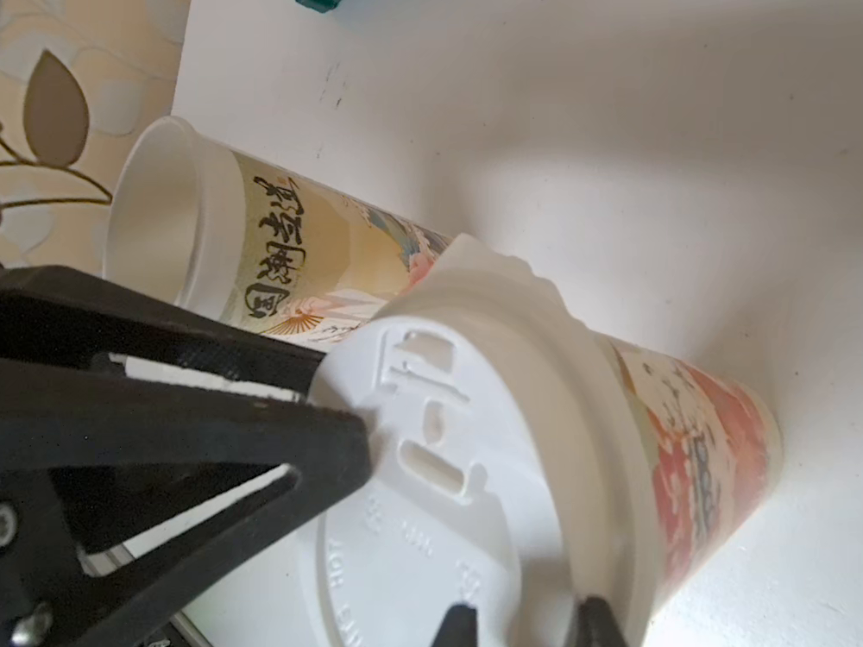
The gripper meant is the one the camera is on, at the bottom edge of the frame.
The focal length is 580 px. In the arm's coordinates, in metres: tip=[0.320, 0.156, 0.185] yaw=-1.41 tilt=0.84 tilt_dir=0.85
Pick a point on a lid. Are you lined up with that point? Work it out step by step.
Lid: at (447, 530)
Where the gripper would land, going straight down: (537, 627)
Offset right in the picture ≈ -0.021 m
Offset up in the picture ≈ 0.013 m
Picture right, in the arm's axes = (cos(yaw), sin(yaw)) = (cos(-1.41), sin(-1.41)) = (0.160, -0.987)
Picture up, in the arm's axes = (-sin(yaw), cos(yaw)) = (0.987, 0.160)
Move = offset right × picture right + offset up × picture up = -0.021 × (0.160, -0.987) + 0.013 × (0.987, 0.160) = (0.009, 0.023) m
Goal = tip + move = (0.320, 0.156) + (0.009, 0.023) = (0.329, 0.179) m
Distance to move = √(0.009² + 0.023²) = 0.025 m
Lined up (within 0.02 m)? 0.025 ≥ 0.02, so no
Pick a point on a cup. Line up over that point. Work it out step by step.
Cup: at (568, 462)
Where the gripper would land, going straight down: (537, 627)
Offset right in the picture ≈ 0.004 m
Offset up in the picture ≈ 0.026 m
Picture right, in the arm's axes = (cos(yaw), sin(yaw)) = (cos(-1.41), sin(-1.41)) = (0.160, -0.987)
Picture up, in the arm's axes = (-sin(yaw), cos(yaw)) = (0.987, 0.160)
Move = offset right × picture right + offset up × picture up = 0.004 × (0.160, -0.987) + 0.026 × (0.987, 0.160) = (0.026, 0.000) m
Goal = tip + move = (0.320, 0.156) + (0.026, 0.000) = (0.346, 0.156) m
Distance to move = √(0.026² + 0.000²) = 0.026 m
Lined up before moving (within 0.02 m)? 0.026 ≥ 0.02, so no
